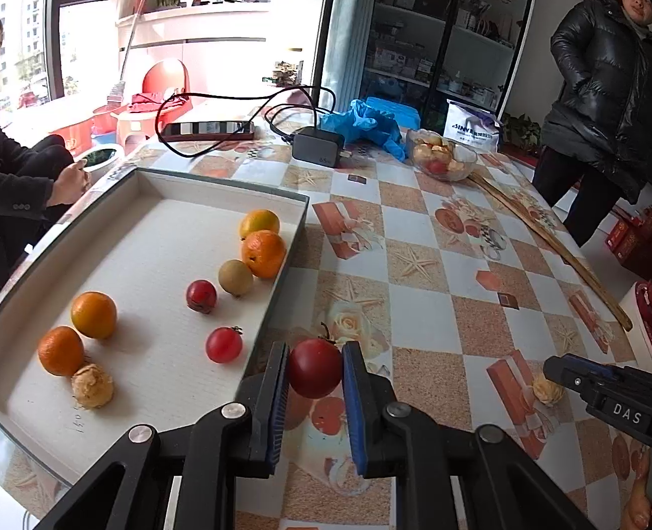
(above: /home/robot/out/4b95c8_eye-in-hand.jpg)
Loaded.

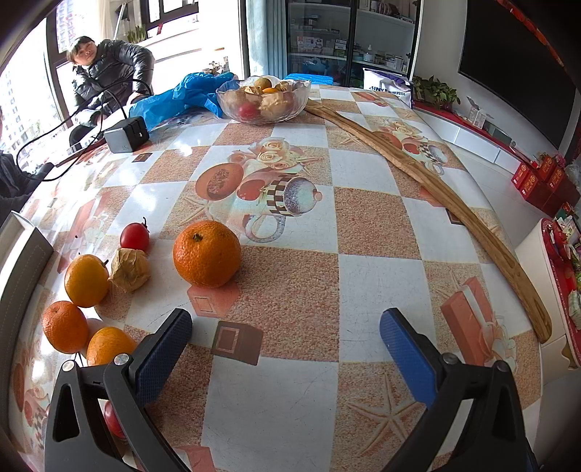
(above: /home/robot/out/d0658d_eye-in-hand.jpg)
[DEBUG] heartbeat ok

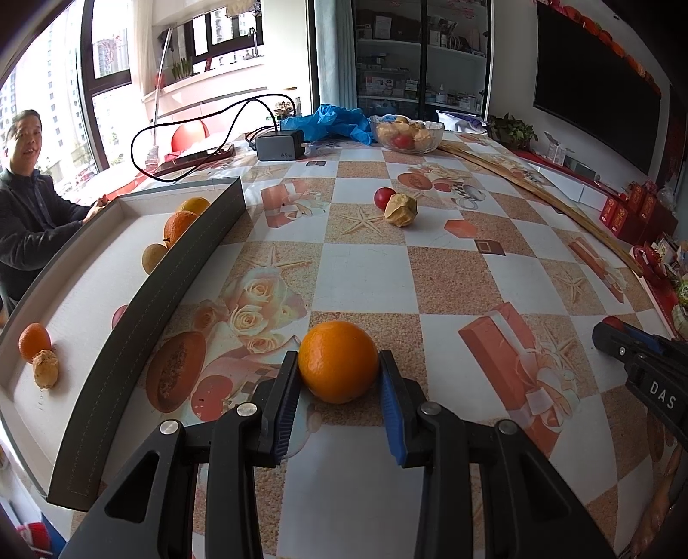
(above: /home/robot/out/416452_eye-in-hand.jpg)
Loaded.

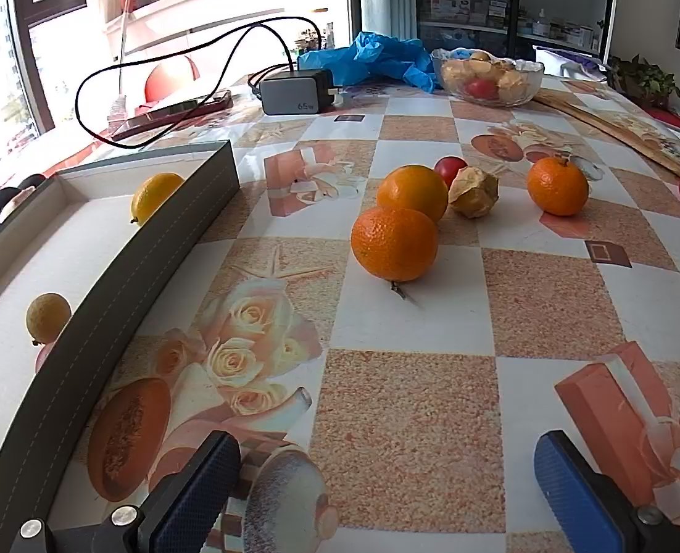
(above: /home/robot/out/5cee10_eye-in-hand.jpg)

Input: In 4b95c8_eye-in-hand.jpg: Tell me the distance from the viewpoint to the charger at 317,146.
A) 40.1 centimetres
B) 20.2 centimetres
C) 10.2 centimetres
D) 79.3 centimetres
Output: A
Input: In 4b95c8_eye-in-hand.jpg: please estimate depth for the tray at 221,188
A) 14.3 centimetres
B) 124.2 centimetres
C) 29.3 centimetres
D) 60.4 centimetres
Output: C
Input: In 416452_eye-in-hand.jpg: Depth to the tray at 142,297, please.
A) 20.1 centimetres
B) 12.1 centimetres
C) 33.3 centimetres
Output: B
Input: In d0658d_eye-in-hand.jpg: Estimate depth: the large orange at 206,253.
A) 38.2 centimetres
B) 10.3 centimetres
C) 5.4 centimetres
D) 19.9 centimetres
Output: B
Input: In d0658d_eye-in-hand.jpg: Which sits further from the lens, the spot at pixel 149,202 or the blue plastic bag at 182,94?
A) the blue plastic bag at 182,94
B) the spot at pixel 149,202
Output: A
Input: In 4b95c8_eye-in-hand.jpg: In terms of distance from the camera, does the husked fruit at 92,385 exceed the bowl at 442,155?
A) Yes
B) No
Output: B
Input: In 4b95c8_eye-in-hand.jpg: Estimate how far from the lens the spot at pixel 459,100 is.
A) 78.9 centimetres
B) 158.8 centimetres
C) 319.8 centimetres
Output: B
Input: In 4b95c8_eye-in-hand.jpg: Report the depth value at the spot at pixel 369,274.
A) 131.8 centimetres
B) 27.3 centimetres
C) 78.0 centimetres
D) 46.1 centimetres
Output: B
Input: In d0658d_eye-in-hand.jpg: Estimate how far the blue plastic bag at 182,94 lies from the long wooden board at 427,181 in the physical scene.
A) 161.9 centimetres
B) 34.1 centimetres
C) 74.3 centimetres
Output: B
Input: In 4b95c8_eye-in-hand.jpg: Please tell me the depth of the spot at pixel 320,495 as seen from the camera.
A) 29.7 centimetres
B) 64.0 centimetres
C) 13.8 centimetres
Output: C
